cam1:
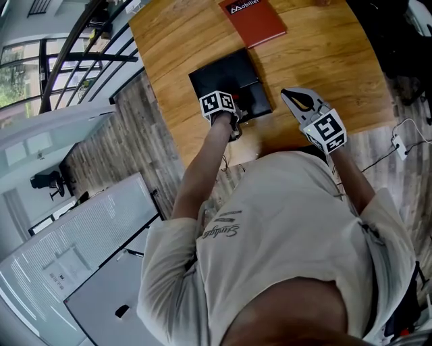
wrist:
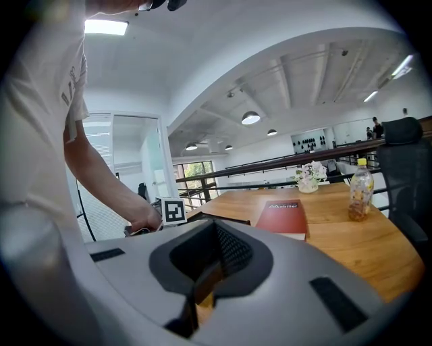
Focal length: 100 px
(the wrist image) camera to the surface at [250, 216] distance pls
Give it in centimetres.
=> 47.3 centimetres
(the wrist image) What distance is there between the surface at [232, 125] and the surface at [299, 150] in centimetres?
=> 426.8 centimetres
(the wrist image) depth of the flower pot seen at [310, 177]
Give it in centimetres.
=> 46.7 centimetres
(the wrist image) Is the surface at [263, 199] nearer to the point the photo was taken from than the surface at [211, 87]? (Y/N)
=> Y
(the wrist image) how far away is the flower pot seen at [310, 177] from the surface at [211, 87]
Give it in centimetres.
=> 155.0 centimetres
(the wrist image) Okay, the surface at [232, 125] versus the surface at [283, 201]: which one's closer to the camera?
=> the surface at [283, 201]
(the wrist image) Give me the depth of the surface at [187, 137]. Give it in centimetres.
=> 533.6 centimetres
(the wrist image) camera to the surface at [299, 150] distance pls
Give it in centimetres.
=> 501.4 centimetres
